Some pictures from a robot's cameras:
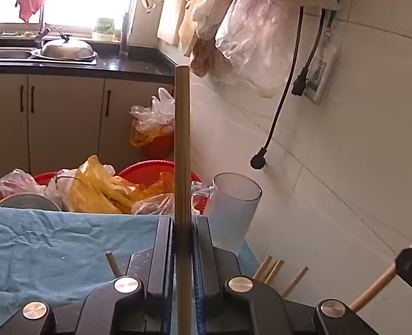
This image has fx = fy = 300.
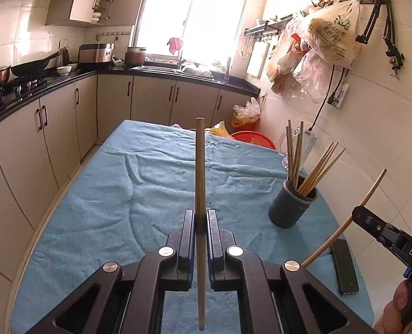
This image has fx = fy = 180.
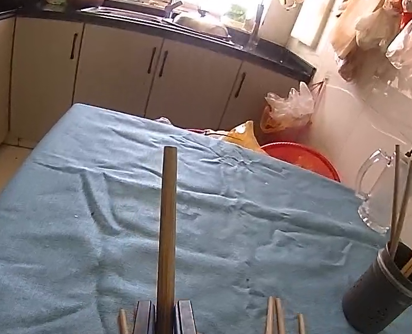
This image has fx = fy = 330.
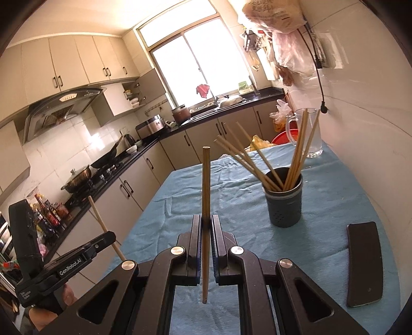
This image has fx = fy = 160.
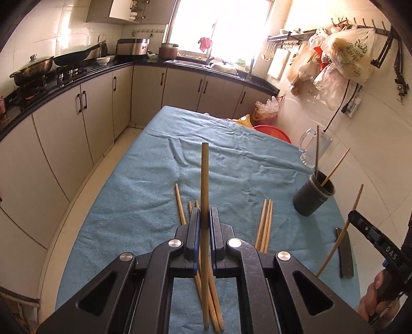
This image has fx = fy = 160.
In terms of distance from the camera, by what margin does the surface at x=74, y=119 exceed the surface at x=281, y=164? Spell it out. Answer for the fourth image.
seventy-four centimetres

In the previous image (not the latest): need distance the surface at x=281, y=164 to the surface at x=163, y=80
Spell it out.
two hundred fourteen centimetres

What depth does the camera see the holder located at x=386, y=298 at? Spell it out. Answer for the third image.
thirty-one centimetres

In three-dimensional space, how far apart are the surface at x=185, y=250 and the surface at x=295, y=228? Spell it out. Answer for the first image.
fifty-four centimetres

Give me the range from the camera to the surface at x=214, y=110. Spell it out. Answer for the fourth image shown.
one hundred sixty-two centimetres

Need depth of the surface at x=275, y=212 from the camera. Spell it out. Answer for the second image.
thirty-eight centimetres

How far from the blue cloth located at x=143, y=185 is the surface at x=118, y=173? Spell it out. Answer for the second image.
seven centimetres

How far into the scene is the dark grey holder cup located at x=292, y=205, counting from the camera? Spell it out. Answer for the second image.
thirty-four centimetres

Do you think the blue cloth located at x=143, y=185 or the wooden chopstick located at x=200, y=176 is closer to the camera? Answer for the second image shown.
the wooden chopstick

